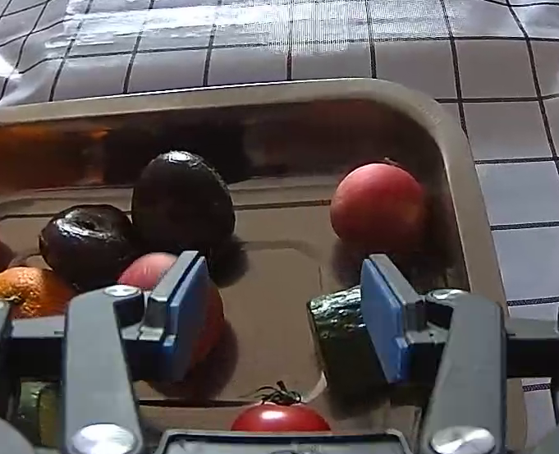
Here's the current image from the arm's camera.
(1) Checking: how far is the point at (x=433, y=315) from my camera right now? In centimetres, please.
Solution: 9.9 cm.
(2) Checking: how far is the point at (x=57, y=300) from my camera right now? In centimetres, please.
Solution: 21.3 cm.
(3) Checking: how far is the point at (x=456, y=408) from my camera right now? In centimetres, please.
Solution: 6.6 cm.
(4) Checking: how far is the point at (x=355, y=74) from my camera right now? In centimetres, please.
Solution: 28.2 cm.
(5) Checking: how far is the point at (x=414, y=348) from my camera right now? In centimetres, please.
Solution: 9.4 cm.
